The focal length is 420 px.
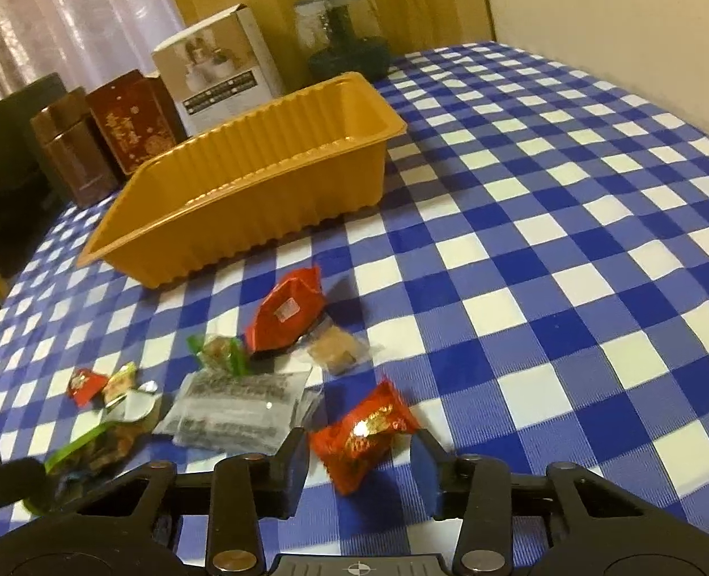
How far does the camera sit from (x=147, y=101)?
0.553 metres

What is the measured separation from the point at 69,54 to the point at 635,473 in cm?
184.9

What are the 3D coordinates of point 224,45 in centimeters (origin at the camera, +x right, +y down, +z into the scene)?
(-17.6, -33.7, 49.4)

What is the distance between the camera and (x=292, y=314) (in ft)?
0.760

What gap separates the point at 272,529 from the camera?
16.2 centimetres

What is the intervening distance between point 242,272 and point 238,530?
0.270 m

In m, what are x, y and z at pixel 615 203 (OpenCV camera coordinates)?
(0.183, -0.065, 0.256)

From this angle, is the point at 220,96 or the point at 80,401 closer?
the point at 80,401

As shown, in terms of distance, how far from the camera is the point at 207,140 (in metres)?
0.439

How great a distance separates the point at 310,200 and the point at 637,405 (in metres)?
0.253

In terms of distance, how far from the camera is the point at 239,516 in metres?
0.066

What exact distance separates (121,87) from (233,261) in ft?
1.424

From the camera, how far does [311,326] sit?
0.801 ft

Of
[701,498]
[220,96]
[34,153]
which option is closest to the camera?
[701,498]

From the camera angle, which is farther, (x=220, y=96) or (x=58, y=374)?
(x=220, y=96)

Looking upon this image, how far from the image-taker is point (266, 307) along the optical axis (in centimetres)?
22.9

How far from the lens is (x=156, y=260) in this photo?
0.317 meters

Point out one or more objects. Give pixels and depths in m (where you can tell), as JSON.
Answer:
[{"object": "small red candy", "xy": [365, 432], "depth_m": 0.169}, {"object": "empty orange tray", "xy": [348, 140]}, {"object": "silver-and-green pouch", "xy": [93, 444], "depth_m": 0.198}, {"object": "larger red packet", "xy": [289, 310], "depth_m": 0.231}, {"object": "clear seaweed pack", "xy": [241, 407]}, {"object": "brown sweet", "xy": [337, 350], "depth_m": 0.214}]
